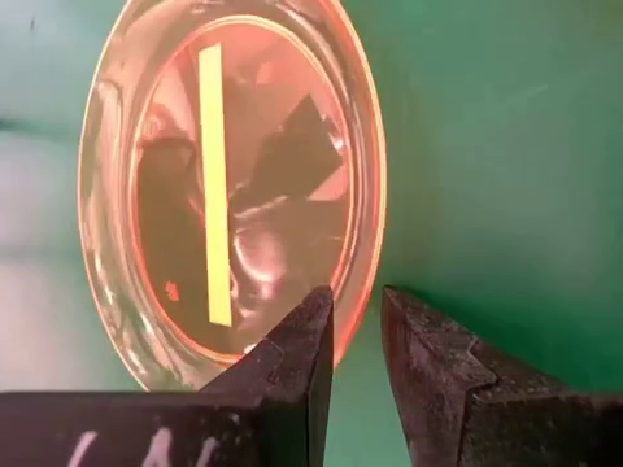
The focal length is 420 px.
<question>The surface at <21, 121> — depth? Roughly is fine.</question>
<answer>27 centimetres from the camera.</answer>
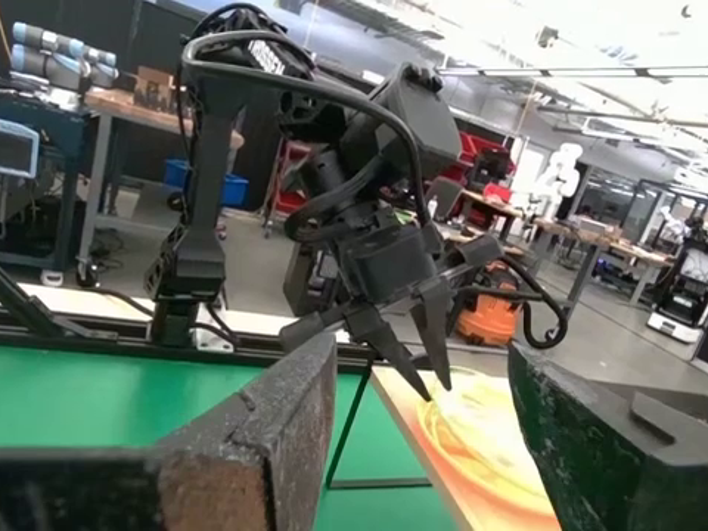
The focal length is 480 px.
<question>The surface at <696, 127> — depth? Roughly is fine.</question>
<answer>461 centimetres from the camera.</answer>
